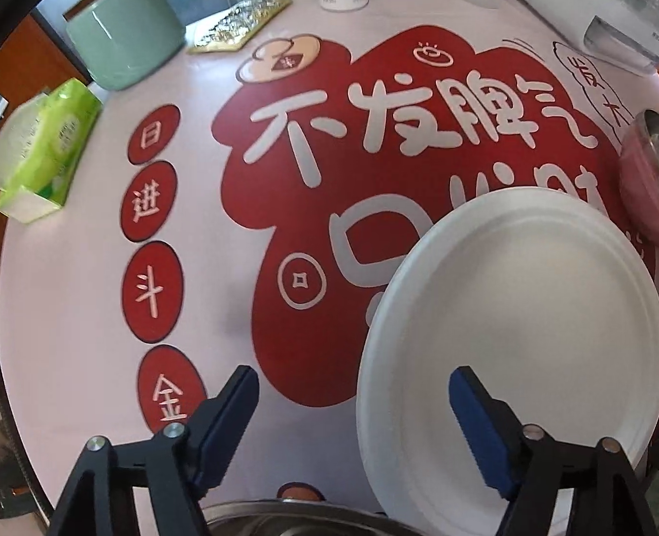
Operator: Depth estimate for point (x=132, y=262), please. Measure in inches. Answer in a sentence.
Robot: From the lens, point (x=132, y=262) is about 6.7 in away.
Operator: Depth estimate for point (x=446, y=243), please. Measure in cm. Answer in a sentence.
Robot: Relative to the camera, point (x=446, y=243) sits at a depth of 13.6 cm.
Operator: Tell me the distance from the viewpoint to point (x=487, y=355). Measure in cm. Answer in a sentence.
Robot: The depth of point (x=487, y=355) is 13.7 cm.
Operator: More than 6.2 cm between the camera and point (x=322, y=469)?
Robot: yes
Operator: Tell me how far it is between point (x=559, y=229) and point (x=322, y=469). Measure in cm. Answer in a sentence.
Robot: As the crow flies, point (x=559, y=229) to point (x=322, y=469) is 19.5 cm.
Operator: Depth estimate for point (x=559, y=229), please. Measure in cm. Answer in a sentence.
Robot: In this image, the depth of point (x=559, y=229) is roughly 14.2 cm.
